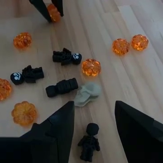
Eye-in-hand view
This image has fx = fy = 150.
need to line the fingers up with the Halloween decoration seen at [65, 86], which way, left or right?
left
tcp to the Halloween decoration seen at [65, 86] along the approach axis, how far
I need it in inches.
2.0
